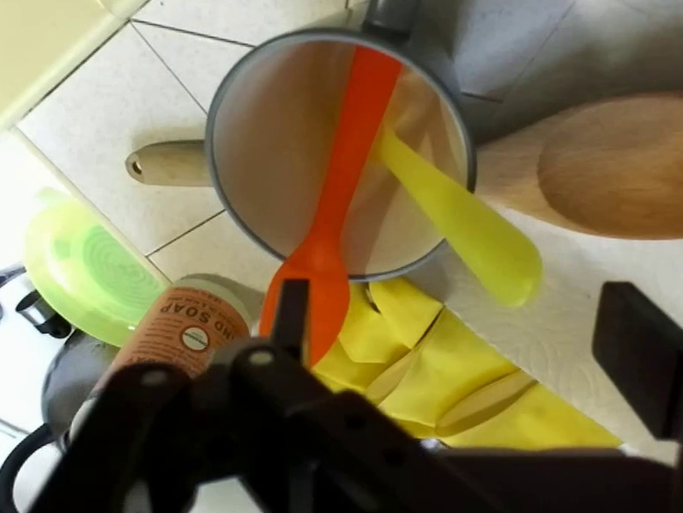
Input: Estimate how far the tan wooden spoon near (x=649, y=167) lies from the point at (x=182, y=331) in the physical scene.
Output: approx 25.3cm
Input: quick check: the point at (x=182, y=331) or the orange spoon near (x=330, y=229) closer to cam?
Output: The orange spoon near (x=330, y=229) is closer.
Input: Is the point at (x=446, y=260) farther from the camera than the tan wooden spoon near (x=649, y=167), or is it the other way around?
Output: The point at (x=446, y=260) is the farther one.
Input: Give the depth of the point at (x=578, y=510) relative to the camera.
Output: 8.5cm from the camera.
